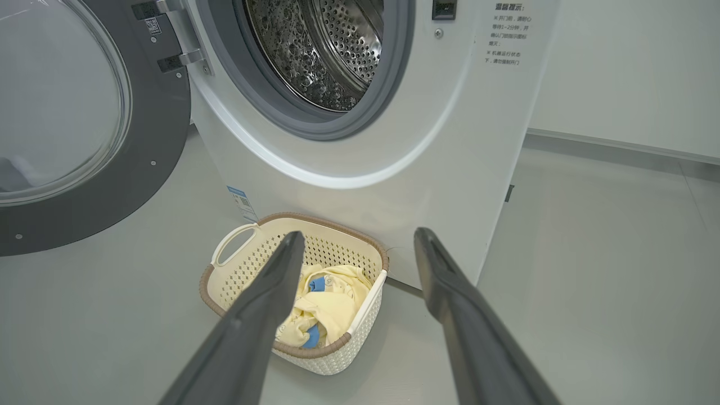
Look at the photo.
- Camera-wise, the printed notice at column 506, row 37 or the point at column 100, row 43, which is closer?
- the printed notice at column 506, row 37
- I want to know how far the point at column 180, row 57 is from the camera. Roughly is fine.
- about 42 cm
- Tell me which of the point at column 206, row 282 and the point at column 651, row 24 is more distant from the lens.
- the point at column 651, row 24
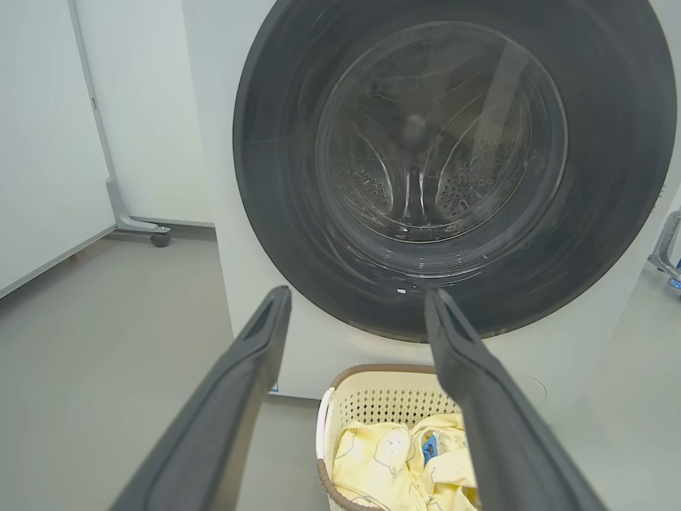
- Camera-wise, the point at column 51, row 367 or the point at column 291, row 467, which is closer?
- the point at column 291, row 467
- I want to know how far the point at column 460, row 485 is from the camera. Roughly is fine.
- about 45 cm
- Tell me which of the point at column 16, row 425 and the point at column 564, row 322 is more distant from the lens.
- the point at column 16, row 425
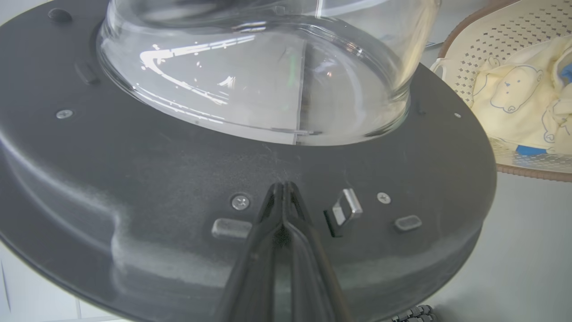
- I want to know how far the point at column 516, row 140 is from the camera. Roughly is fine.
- about 32 cm
